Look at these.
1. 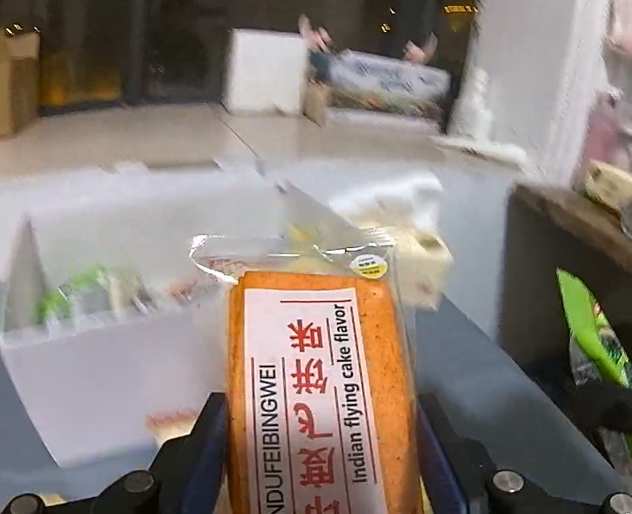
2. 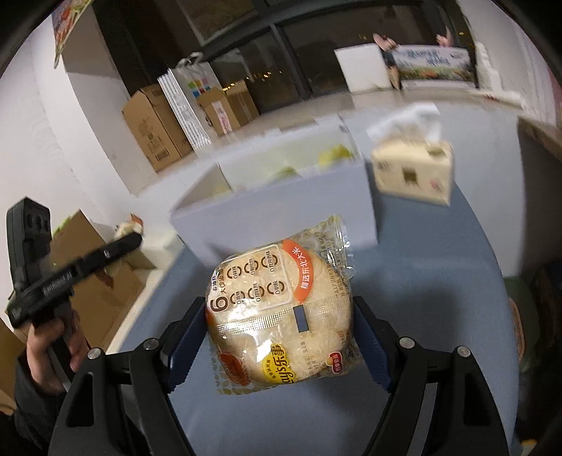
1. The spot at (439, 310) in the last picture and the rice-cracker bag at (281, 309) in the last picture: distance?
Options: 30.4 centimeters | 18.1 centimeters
18.1 centimeters
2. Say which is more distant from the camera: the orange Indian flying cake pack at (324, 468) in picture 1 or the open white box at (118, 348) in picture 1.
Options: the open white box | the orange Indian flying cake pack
the open white box
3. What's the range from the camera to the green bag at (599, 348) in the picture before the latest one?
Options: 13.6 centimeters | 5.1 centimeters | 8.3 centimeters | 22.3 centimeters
13.6 centimeters
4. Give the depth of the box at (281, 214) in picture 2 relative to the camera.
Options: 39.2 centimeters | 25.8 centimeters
25.8 centimeters
